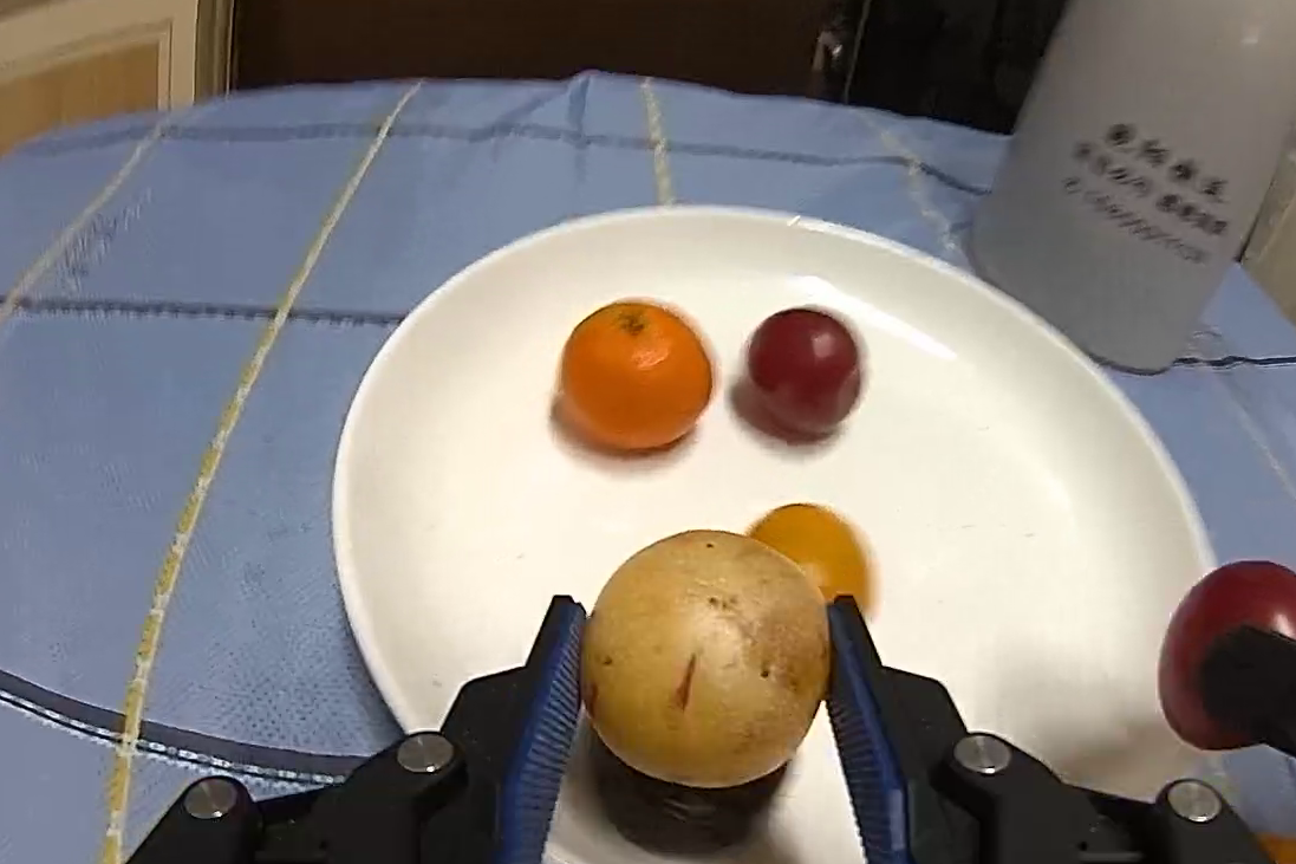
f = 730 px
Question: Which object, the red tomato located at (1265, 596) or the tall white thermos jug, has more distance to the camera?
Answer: the tall white thermos jug

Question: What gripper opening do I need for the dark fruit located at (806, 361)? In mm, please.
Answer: 34 mm

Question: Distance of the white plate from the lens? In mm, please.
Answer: 226 mm

